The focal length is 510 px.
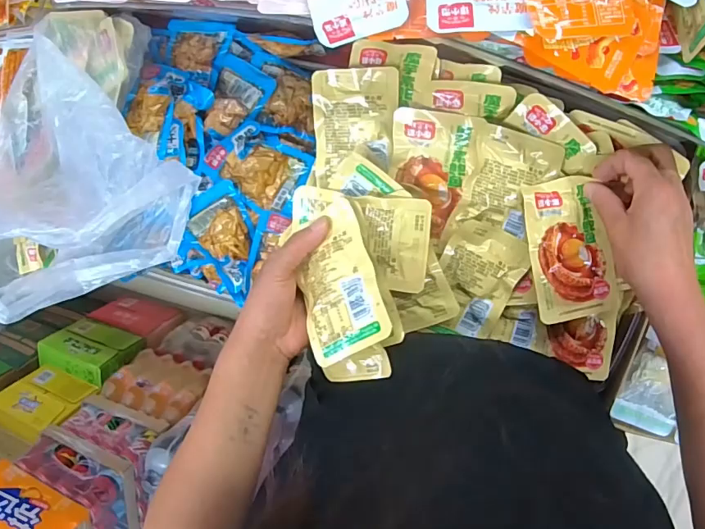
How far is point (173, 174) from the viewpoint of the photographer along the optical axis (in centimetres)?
34.5

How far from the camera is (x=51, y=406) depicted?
3.198ft

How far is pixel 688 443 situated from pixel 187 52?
53.9 centimetres

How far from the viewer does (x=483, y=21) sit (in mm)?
287

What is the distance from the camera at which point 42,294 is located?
402 mm

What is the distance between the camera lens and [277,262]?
0.40 meters

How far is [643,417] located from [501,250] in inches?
9.09

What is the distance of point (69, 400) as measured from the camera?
3.313 ft

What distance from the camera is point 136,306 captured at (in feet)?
4.84

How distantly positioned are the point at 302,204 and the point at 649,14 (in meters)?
0.30

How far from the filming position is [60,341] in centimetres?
118.3

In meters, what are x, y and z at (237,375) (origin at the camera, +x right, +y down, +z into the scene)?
(-0.092, 0.084, 0.385)

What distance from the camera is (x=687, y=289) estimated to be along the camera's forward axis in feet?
0.94

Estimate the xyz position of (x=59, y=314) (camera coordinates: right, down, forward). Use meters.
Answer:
(-0.903, 0.112, 1.346)

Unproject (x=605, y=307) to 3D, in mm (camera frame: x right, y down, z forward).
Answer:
(211, 32, 383)

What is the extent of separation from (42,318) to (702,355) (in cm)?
159.0
